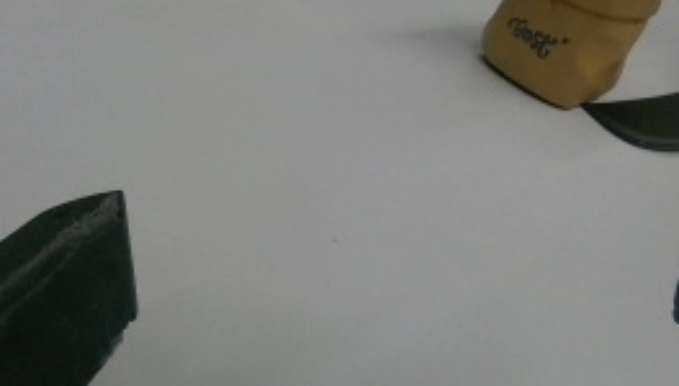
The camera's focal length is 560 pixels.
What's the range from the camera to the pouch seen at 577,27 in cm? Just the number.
29.1
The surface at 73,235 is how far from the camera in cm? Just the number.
7.2
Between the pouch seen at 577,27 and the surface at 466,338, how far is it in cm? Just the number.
19.3
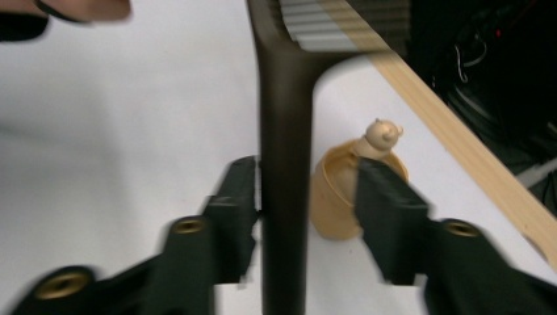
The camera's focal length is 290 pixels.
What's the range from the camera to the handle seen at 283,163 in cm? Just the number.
8.4
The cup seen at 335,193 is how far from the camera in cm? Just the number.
21.7
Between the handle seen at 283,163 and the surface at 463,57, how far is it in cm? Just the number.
164.1
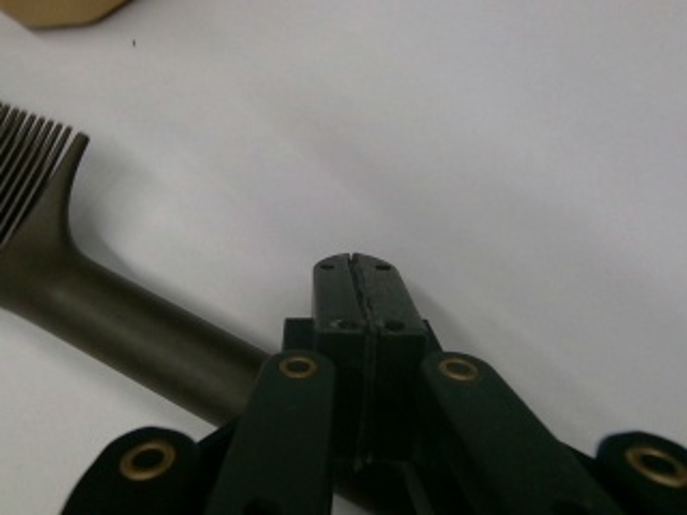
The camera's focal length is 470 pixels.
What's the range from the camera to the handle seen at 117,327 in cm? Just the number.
10.3
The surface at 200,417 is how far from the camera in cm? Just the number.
8.6
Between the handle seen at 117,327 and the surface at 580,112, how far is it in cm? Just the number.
14.8
